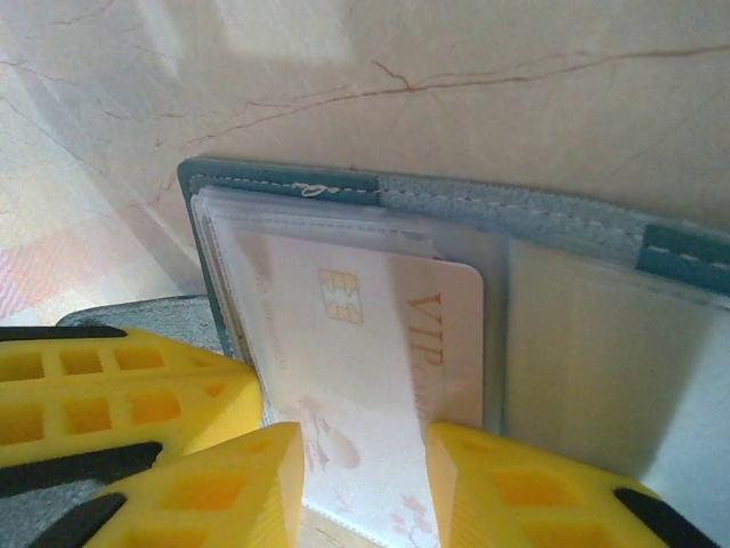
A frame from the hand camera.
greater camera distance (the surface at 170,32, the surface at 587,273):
surface at 170,32
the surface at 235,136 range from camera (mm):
98
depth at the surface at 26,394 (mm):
86
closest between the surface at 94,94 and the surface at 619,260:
surface at 619,260
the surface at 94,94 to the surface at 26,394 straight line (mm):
83
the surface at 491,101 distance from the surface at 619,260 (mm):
28
